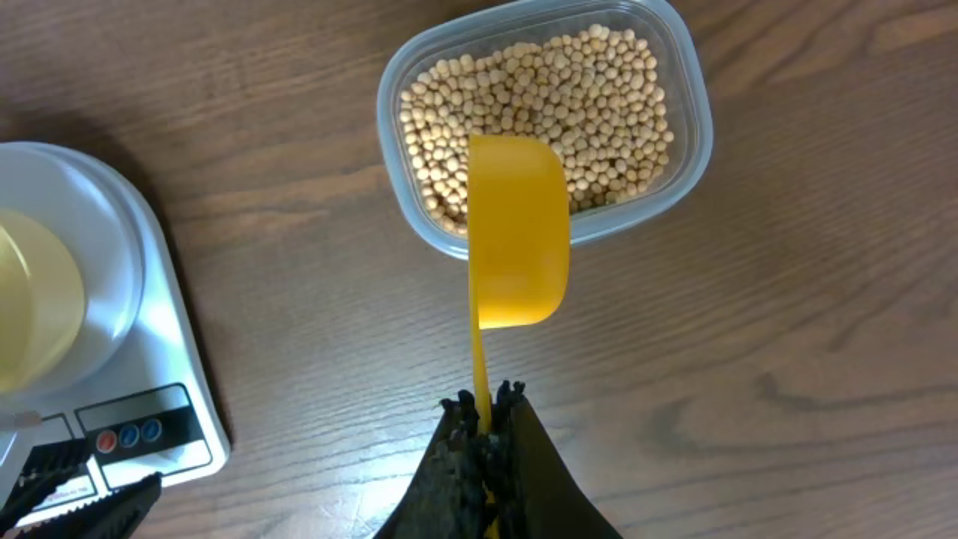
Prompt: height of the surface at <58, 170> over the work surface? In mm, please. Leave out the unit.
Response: 38

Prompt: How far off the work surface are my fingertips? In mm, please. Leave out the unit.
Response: 216

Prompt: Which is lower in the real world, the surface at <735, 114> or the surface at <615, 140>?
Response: surface at <735, 114>

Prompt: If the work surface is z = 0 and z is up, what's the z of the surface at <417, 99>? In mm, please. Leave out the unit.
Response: 59

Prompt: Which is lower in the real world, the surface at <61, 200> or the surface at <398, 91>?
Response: surface at <61, 200>

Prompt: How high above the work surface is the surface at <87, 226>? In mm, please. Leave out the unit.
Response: 38

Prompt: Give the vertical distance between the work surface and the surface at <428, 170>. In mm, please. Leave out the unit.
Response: 58

